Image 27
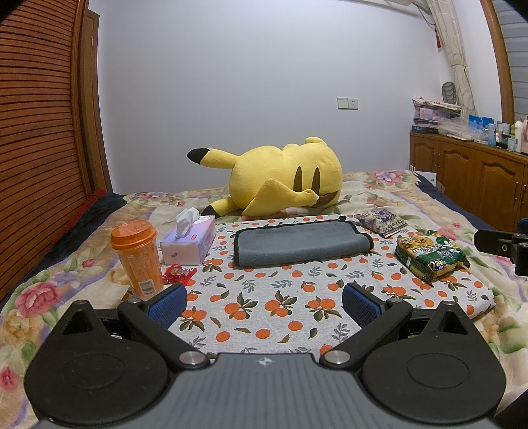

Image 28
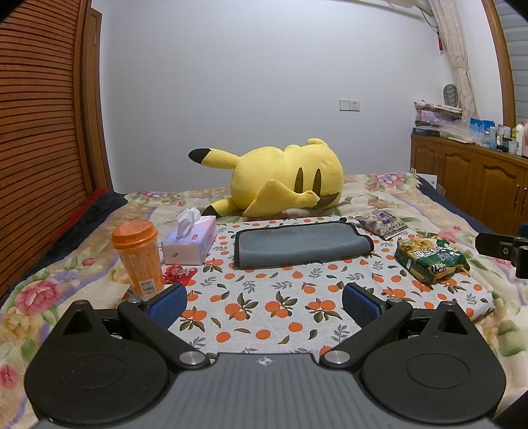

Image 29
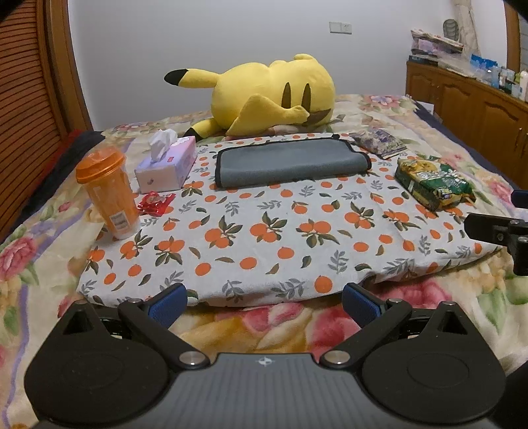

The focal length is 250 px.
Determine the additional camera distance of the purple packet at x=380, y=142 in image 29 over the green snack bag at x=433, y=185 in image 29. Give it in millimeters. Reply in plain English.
171 mm, approximately.

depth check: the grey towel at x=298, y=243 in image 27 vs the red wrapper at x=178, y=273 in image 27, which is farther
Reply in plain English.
Probably the grey towel.

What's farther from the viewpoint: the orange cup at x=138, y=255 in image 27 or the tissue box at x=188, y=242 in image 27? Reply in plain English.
The tissue box, I'd say.

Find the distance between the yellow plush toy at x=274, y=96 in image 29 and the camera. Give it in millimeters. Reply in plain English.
Depth: 645 mm.

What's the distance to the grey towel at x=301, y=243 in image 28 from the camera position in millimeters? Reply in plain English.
Depth: 556 mm.

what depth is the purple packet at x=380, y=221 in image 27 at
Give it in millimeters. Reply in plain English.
The depth is 599 mm.

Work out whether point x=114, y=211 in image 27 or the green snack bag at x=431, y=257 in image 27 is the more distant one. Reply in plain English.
It's point x=114, y=211 in image 27.

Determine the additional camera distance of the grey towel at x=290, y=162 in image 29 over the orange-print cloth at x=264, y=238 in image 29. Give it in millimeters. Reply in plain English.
It's 132 mm deeper.

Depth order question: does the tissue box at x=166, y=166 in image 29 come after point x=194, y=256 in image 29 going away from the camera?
Yes

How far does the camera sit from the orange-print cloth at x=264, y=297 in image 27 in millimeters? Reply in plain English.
The depth is 407 mm.

